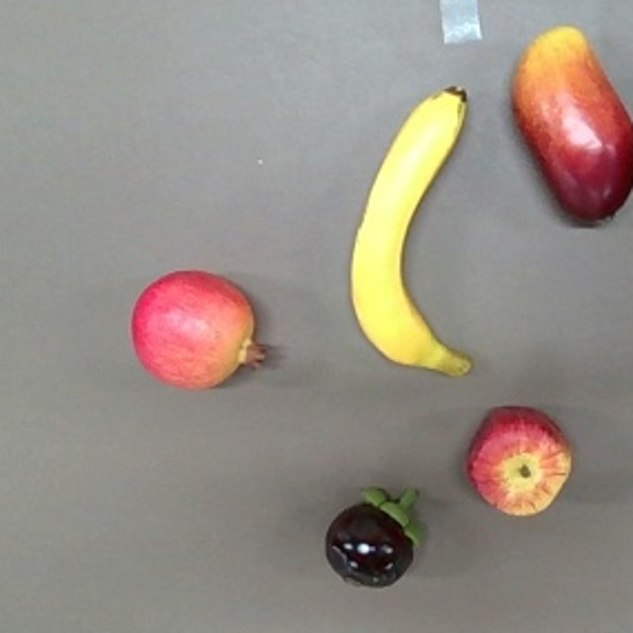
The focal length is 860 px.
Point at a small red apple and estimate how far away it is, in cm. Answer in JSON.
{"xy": [523, 456], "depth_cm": 55.4}
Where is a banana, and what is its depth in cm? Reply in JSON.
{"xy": [423, 145], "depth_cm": 55.0}
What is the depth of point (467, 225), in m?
0.588
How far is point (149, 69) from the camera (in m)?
0.572
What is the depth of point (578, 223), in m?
0.586
